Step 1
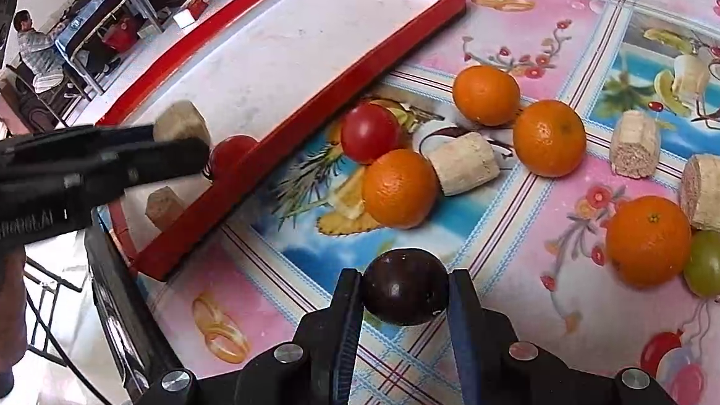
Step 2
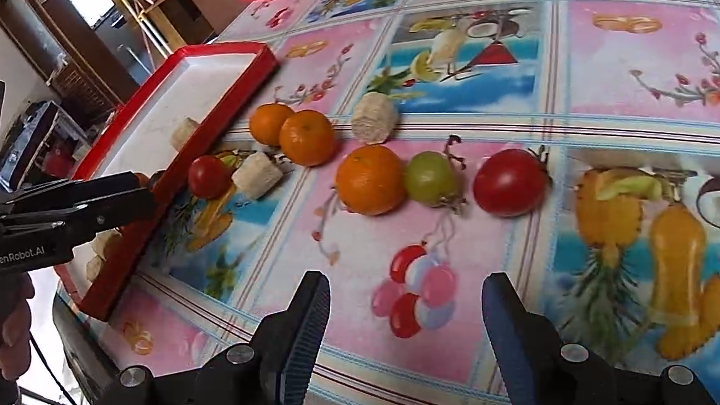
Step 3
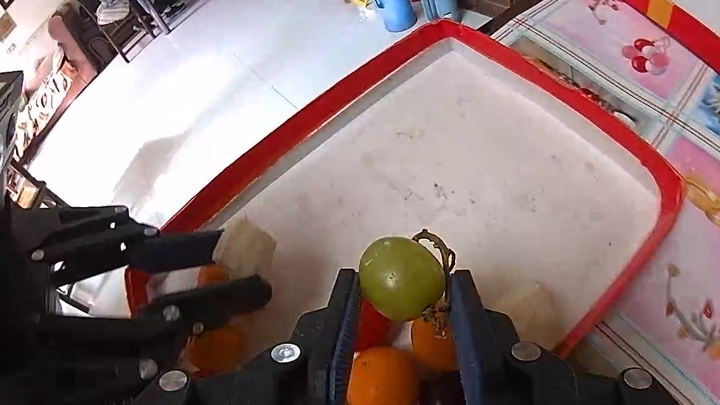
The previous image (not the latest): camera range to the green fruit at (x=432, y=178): 0.176 metres
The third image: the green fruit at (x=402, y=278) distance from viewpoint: 0.106 metres
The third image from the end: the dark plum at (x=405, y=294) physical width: 0.026 metres
